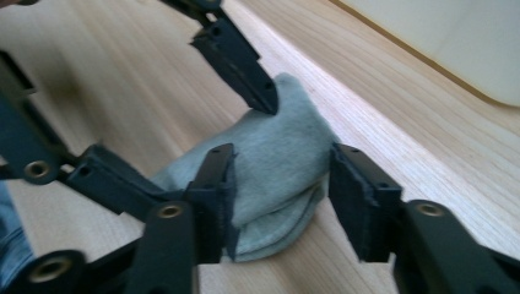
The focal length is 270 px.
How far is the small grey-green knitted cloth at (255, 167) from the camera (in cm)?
10.5
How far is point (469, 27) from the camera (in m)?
0.118
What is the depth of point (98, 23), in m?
0.185
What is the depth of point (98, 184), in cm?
8.2
